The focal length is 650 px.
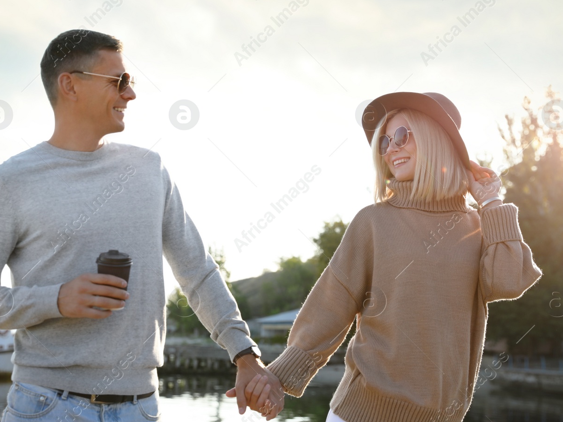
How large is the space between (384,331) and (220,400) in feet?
103

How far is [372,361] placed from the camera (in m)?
2.62

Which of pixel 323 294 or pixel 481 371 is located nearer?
pixel 323 294

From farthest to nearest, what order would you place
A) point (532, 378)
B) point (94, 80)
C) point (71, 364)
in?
point (532, 378), point (94, 80), point (71, 364)

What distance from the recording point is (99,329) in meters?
2.34

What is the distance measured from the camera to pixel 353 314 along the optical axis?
2842 millimetres

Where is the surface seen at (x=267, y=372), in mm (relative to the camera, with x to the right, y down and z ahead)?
(-60, 705, 2825)

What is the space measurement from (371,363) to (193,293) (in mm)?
839

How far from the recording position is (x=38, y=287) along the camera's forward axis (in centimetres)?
227

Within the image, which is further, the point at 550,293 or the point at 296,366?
the point at 550,293

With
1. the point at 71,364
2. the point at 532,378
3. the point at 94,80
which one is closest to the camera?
the point at 71,364

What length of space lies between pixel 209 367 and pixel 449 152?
44.5 metres

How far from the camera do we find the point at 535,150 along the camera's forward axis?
35.5 meters

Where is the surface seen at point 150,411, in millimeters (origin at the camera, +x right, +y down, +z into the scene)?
(-486, 746, 2405)

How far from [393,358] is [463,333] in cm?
31

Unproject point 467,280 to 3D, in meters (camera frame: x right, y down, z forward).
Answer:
(0.76, 0.29, 2.65)

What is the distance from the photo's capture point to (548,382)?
30.9 meters

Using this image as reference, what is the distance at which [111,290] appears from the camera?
215 cm

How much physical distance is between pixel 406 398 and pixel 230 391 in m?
0.77

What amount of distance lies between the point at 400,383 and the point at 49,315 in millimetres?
1350

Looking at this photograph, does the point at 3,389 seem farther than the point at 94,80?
Yes

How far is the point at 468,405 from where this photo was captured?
2.67 meters

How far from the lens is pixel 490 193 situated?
281 cm
